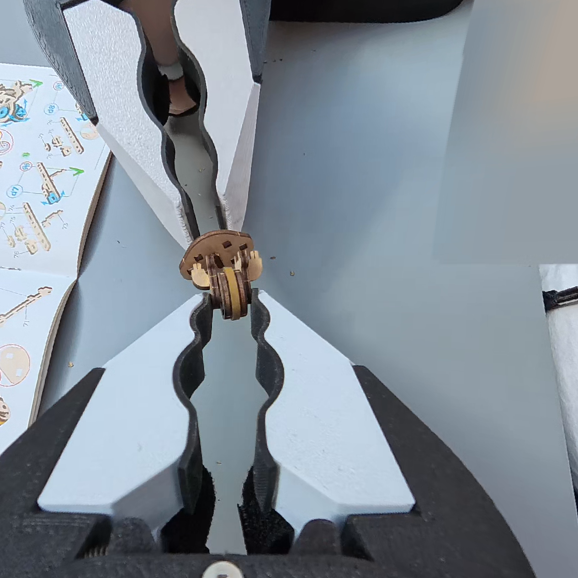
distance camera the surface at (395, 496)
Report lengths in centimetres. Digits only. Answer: 6.5
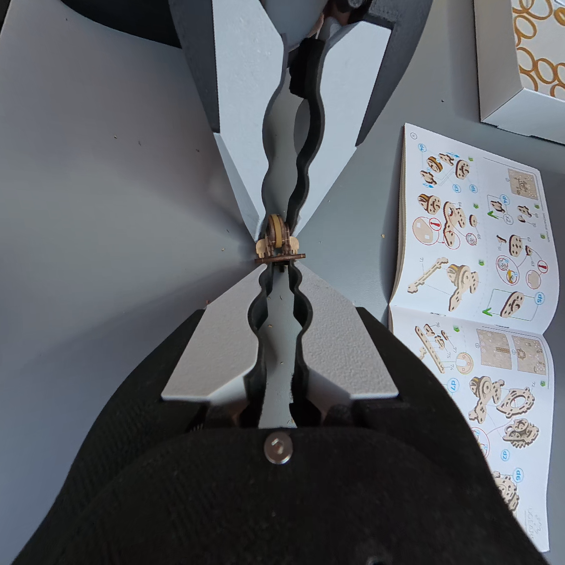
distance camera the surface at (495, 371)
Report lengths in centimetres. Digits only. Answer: 17.4
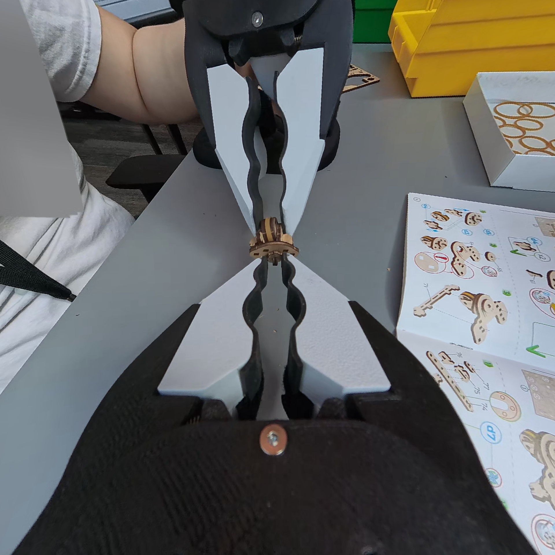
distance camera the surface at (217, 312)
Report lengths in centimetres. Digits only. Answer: 9.0
